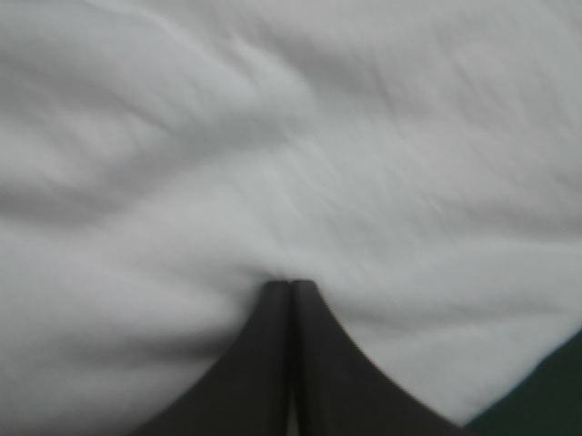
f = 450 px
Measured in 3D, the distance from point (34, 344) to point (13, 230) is 2.4 cm.
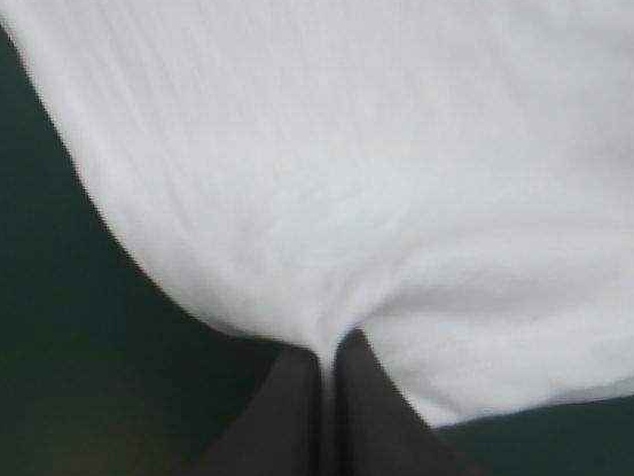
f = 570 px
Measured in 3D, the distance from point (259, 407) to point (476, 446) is 13.6 cm.
